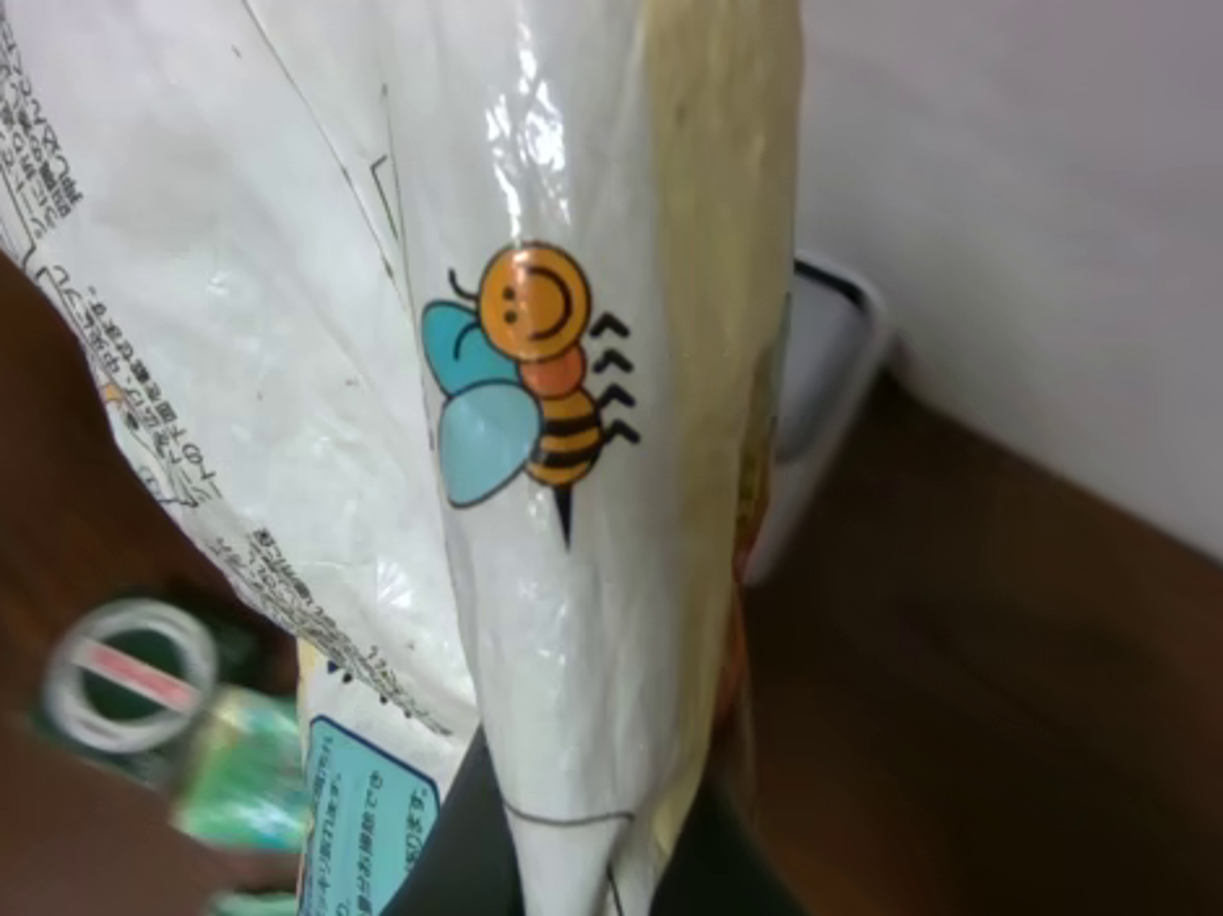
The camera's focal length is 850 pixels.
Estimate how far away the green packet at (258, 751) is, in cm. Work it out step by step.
Actual span ≈ 5.1 cm
Endpoints: (233, 848), (273, 697)
Span in the image = √((273 - 233)² + (848 - 697)²) = 156 px
Distance from the camera = focal length · actual span / span in the image = 850 · 5.1 / 156 = 27.8 cm
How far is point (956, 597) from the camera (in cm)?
37.1
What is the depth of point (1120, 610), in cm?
37.0
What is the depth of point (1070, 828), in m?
0.32
